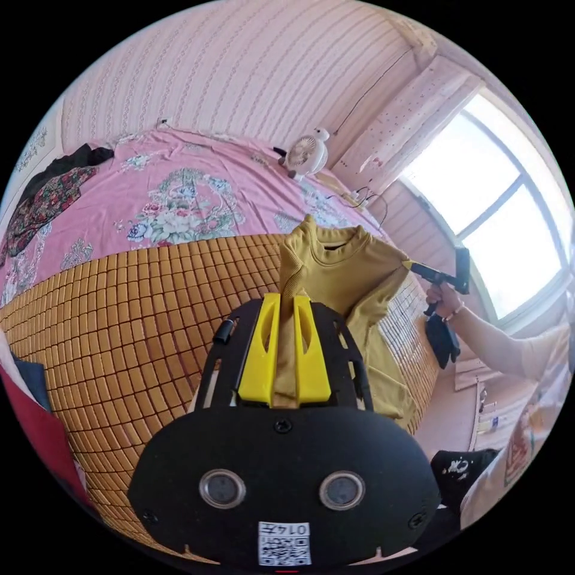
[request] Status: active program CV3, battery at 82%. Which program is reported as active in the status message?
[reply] The active program is CV3.
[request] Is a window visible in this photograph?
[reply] Yes, a bright window is visible on the right side.
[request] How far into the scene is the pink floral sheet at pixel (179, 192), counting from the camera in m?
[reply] 0.399 m
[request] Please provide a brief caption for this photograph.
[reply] A mustard-yellow garment lies on a tiled mat before a black and yellow gripper.
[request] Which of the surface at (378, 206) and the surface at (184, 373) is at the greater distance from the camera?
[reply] the surface at (378, 206)
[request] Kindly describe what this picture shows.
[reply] The picture is a fisheye view of a room in which a black and yellow gripper faces a mustard-yellow garment on a tan mat, with a pink floral sheet behind it and a person's arm holding another device on the right.
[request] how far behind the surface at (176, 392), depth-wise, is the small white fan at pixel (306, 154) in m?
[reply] 0.487 m
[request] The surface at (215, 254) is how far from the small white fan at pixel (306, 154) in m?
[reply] 0.752 m
